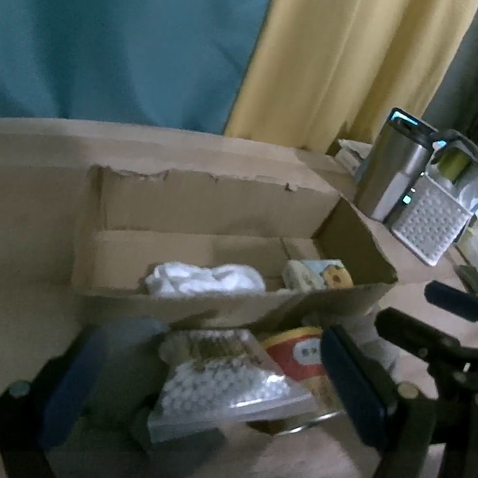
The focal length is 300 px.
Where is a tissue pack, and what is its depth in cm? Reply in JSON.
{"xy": [316, 274], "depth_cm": 25.5}
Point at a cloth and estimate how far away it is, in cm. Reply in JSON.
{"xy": [206, 278], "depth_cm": 21.3}
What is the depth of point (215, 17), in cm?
33.9
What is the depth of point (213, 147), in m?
0.47
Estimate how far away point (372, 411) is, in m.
0.07
